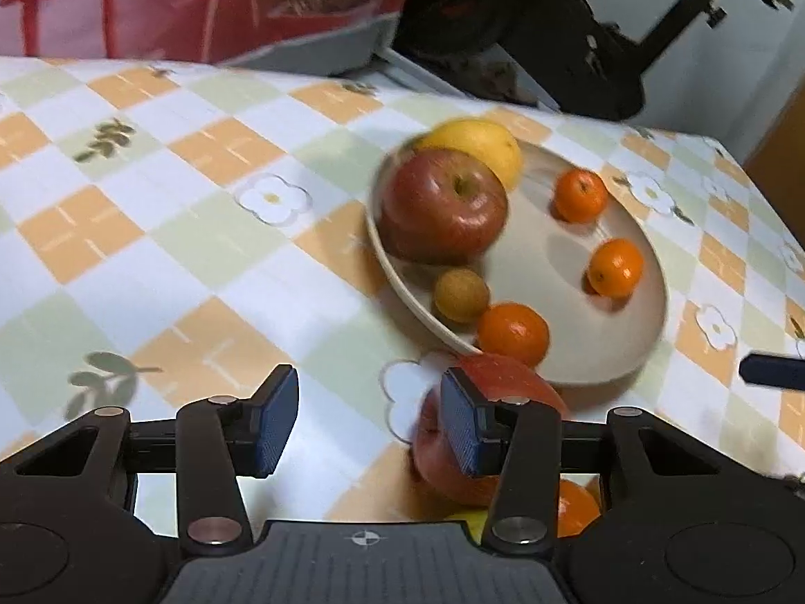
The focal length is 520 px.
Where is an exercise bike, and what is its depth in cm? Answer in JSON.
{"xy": [471, 1], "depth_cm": 118.9}
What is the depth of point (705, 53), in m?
1.101
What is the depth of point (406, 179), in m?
0.250
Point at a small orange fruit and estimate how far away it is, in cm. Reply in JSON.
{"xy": [509, 330], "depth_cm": 23.3}
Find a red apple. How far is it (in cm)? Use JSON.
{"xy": [444, 204], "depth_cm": 24.5}
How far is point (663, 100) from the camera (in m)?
1.253
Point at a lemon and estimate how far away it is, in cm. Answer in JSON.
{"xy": [482, 138], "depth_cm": 28.8}
